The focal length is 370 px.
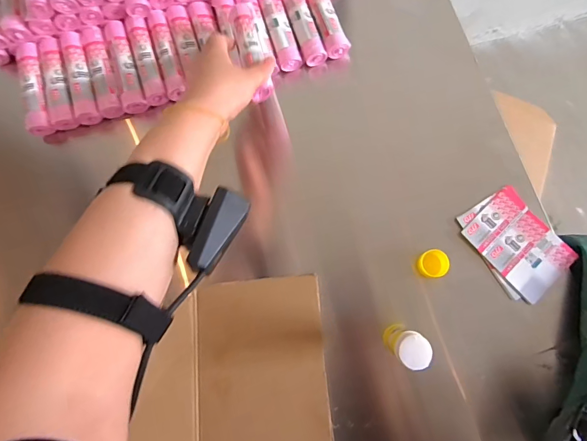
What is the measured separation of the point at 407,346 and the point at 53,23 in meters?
0.570

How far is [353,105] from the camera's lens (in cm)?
80.3

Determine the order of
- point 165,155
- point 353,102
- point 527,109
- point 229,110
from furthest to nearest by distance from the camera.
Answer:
point 527,109, point 353,102, point 229,110, point 165,155

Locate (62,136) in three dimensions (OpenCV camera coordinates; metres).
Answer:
(-0.309, -0.115, 0.521)

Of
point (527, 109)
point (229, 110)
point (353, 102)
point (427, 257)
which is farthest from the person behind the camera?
point (527, 109)

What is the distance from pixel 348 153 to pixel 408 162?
0.486 ft

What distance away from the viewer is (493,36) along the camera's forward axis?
0.987 metres

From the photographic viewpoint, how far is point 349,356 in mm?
874

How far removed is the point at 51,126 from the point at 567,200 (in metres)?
1.119

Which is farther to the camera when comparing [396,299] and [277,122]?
[396,299]

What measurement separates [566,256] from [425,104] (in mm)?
411

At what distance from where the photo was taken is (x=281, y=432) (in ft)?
1.346

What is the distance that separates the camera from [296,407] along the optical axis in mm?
410

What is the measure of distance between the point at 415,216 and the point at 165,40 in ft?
2.032

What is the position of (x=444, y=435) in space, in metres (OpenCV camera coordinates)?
(0.305, 0.429, 0.733)

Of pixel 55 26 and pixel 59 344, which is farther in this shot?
pixel 55 26

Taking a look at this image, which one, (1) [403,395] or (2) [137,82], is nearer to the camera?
(2) [137,82]

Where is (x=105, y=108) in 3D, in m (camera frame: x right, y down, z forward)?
(-0.237, -0.143, 0.486)

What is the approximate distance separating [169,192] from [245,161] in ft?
0.941

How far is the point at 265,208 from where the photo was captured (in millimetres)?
583

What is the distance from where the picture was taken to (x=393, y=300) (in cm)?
88.5

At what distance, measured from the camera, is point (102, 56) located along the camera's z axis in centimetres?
49.7

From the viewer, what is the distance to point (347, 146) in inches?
34.00
